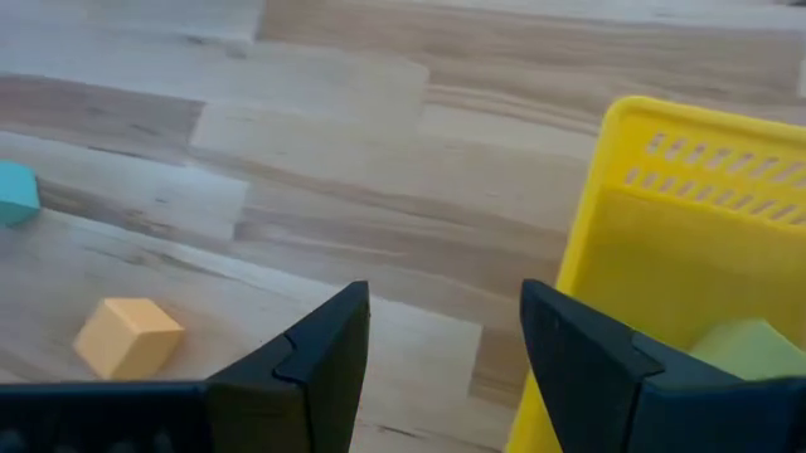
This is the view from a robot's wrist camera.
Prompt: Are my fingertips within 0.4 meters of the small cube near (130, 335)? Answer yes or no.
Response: yes

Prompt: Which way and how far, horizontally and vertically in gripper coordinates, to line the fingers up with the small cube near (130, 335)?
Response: 0.148 meters to the left and 0.063 meters down

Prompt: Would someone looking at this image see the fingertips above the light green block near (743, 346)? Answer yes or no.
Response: yes

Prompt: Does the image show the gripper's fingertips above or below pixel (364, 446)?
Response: above

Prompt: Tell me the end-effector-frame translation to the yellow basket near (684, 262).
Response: 0.109 meters to the right, 0.021 meters down and 0.066 meters forward

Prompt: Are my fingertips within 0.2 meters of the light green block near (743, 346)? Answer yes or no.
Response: yes

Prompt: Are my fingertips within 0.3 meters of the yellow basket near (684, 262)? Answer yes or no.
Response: yes

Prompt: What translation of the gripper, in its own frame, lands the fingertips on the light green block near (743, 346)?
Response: 0.107 meters to the right, 0.034 meters down and 0.024 meters forward

